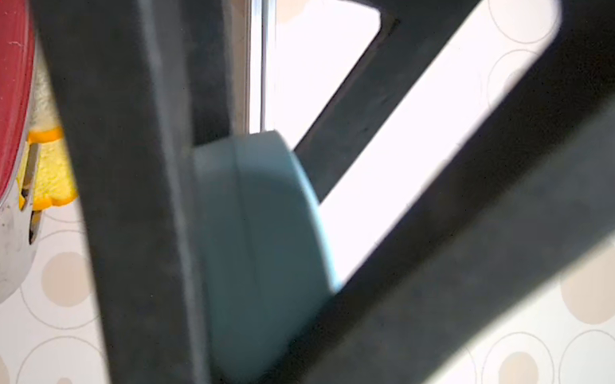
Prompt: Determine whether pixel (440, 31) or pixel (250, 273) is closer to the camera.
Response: It's pixel (250, 273).

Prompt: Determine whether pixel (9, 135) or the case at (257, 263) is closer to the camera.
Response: It's the case at (257, 263).

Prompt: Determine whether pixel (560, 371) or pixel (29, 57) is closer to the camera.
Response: It's pixel (29, 57).

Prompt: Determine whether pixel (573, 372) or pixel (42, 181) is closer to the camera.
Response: It's pixel (42, 181).

